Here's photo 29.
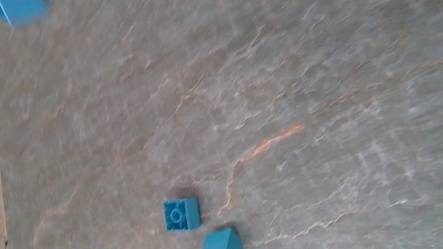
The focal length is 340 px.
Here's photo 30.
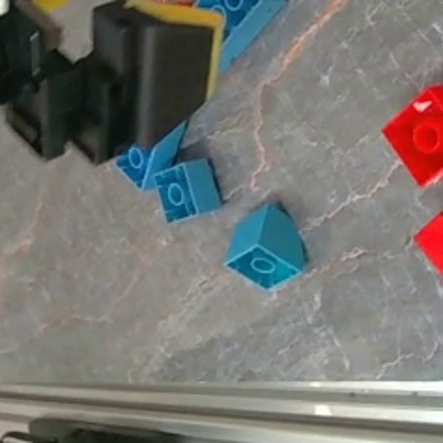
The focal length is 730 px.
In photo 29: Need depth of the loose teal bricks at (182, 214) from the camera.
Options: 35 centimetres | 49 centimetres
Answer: 35 centimetres
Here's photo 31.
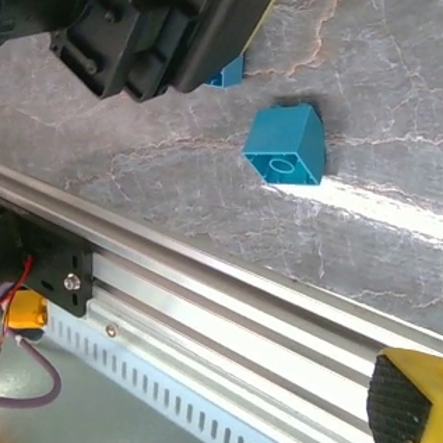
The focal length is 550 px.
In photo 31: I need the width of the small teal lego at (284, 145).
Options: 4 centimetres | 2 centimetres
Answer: 4 centimetres
